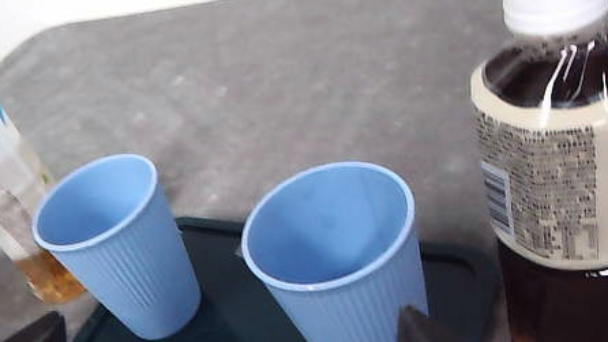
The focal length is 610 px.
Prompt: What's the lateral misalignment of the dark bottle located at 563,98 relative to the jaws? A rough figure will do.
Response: Just about 10 centimeters right.

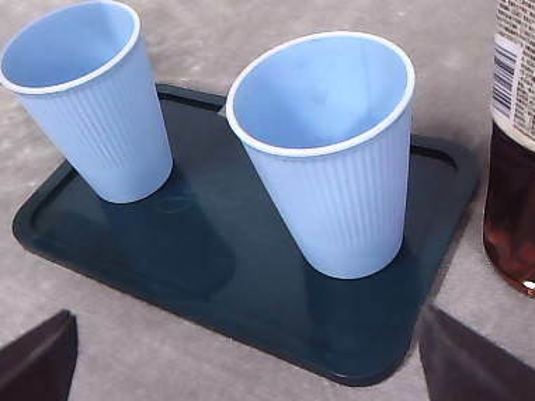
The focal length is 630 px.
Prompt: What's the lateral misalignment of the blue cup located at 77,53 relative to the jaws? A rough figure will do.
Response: Just about 10 centimeters left.

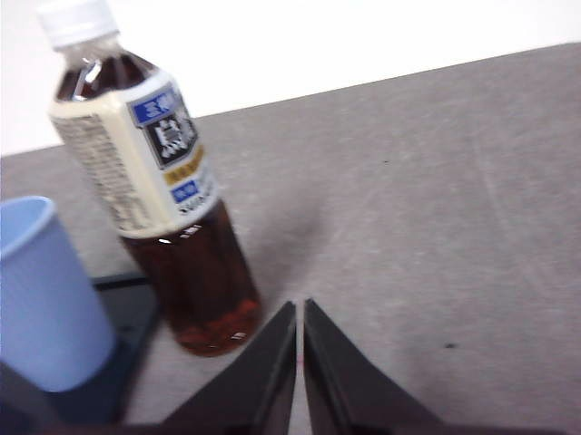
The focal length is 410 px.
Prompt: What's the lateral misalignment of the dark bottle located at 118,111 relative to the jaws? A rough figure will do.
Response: Just about 8 centimeters left.

